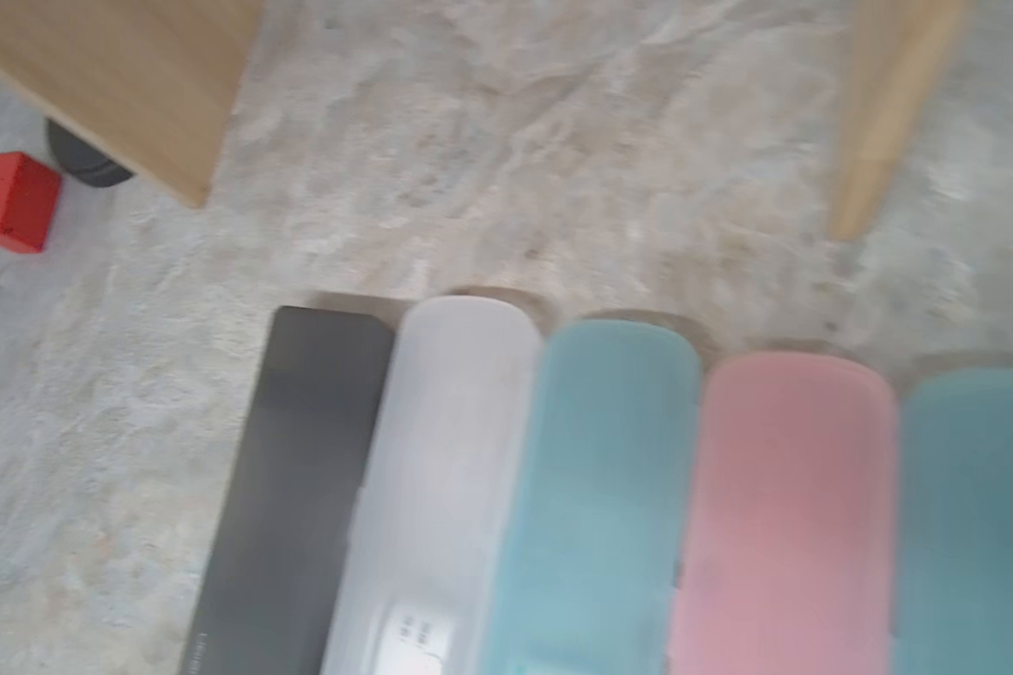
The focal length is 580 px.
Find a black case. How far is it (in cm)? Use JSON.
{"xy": [264, 606], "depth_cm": 28.5}
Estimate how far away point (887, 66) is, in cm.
17.7
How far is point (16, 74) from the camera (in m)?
0.279
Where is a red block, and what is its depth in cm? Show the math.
Pixel: (24, 185)
Endpoints: (4, 247), (32, 157)
Size in pixels = √((32 - 4)² + (247 - 157)²) = 94 px
Real size ≈ 6.3 cm
Distance = focal length · real size / size in pixels = 580 · 6.3 / 94 = 38.9 cm
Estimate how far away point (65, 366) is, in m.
0.393
